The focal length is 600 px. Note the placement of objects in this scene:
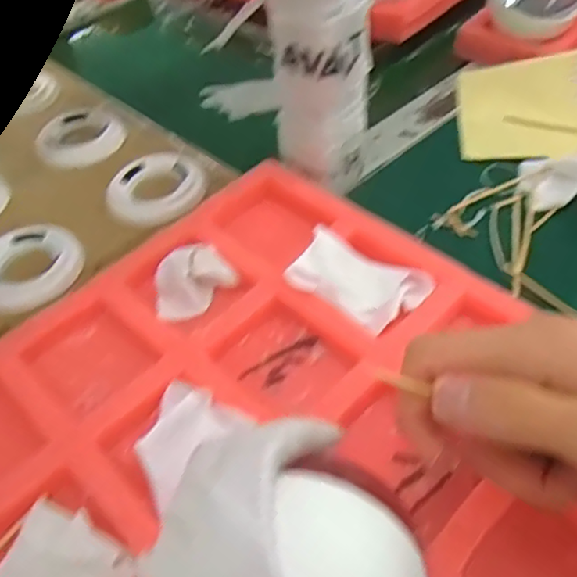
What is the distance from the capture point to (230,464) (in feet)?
0.65

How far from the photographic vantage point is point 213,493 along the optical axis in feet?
0.63

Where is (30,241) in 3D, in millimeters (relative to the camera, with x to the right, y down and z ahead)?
(-175, -32, 408)

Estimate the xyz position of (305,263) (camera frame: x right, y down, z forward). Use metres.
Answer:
(0.010, -0.015, 0.348)

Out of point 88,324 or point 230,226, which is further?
point 230,226

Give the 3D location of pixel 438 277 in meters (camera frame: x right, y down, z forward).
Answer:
(0.084, -0.006, 0.337)

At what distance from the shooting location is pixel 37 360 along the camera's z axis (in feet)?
1.06

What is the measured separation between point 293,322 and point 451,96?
0.968ft

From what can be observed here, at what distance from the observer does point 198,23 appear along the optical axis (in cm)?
65.4

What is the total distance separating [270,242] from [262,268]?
0.02 m

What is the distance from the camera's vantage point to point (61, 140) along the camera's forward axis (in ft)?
1.64

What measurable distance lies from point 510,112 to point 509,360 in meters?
0.35

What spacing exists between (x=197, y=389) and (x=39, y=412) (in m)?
0.08

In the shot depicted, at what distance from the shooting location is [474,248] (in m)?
0.39

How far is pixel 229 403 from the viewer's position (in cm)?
29.3

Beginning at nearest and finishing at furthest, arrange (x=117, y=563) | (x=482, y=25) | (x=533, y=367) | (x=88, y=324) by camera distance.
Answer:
(x=533, y=367), (x=117, y=563), (x=88, y=324), (x=482, y=25)

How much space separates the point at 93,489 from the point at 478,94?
428 mm

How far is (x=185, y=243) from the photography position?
14.66 inches

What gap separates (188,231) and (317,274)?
9.0 centimetres

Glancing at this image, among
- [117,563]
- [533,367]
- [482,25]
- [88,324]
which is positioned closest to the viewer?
[533,367]

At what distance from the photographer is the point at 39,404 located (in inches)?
12.01

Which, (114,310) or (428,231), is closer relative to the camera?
(114,310)

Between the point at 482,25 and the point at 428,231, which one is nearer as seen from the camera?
the point at 428,231
